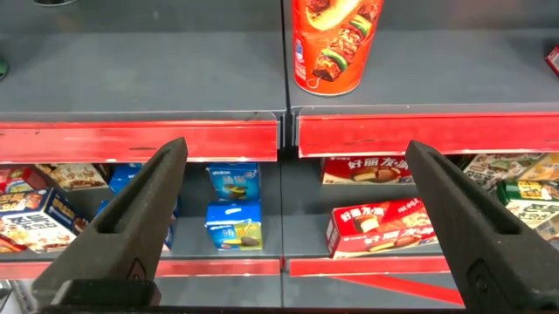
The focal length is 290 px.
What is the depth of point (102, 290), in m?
0.061
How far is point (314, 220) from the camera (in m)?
0.644
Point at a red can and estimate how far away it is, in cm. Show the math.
Position in the image: (336, 44)
Endpoints: (293, 47), (370, 47)
Apparent span = 370 - 293 = 77 px
True span ≈ 6.7 cm
Depth = focal length * true span / apparent span = 290 * 6.7 / 77 = 25.2 cm
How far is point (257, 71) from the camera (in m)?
0.300
